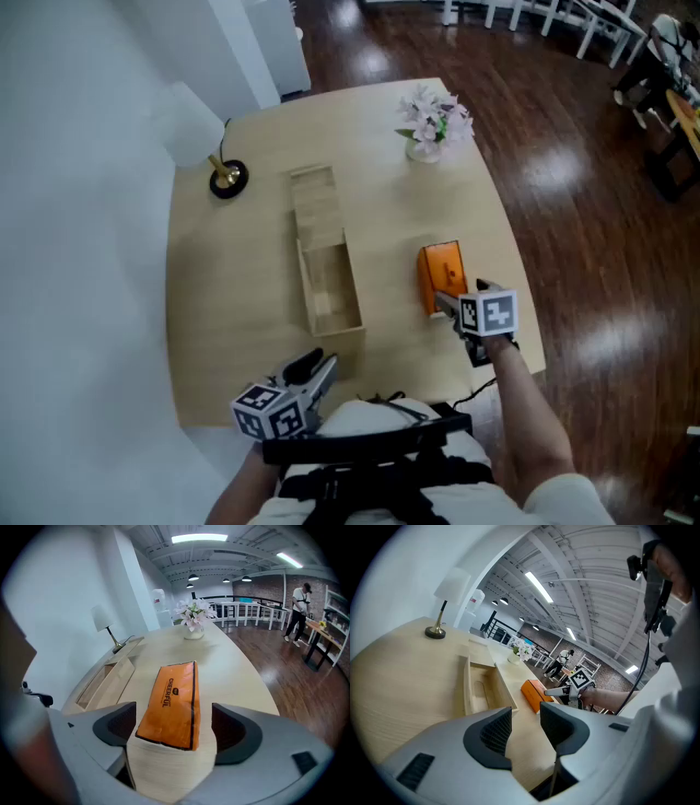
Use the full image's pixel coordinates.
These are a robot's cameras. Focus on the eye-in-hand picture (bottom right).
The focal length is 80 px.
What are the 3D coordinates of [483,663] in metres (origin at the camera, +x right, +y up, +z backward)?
(-0.160, 0.003, -0.291)

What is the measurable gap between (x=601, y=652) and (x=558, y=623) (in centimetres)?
261.4

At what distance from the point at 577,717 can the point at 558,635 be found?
5.34 meters

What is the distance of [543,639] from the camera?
5.11 m

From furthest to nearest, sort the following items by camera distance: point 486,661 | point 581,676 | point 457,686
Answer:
point 486,661 > point 581,676 > point 457,686

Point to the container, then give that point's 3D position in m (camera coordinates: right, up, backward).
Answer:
(478, 689), at (-0.168, -0.089, -0.266)

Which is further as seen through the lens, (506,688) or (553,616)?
(553,616)

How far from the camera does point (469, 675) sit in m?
0.19

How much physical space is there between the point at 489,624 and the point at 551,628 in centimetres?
365.7

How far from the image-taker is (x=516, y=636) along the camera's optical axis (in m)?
2.90

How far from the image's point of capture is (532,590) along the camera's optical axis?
8.389 feet

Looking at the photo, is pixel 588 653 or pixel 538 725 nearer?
pixel 538 725

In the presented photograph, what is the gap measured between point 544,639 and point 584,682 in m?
5.18

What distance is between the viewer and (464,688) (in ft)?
0.69

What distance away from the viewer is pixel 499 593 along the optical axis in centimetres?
394.8

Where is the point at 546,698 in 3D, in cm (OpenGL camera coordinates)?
(8.7, -14.5, -33.6)

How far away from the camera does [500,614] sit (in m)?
4.69

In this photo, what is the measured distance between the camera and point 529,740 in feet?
0.69
